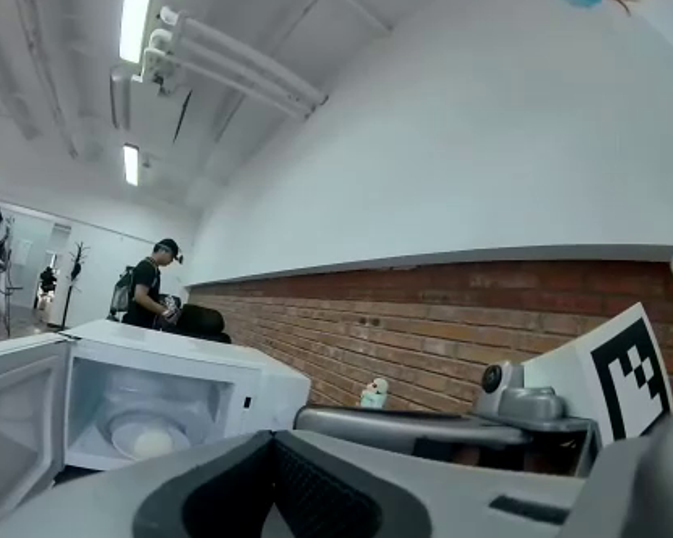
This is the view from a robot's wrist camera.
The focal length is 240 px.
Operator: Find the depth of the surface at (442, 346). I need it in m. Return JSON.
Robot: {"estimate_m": 0.82}
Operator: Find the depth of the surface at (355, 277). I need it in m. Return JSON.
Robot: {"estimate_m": 1.21}
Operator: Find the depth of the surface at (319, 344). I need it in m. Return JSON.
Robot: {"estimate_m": 1.23}
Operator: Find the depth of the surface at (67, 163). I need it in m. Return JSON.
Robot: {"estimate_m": 2.74}
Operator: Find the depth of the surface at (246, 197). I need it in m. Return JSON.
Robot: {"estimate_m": 2.50}
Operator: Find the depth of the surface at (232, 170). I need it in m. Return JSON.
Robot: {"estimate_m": 3.31}
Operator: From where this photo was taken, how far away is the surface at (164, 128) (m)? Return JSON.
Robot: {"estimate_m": 2.12}
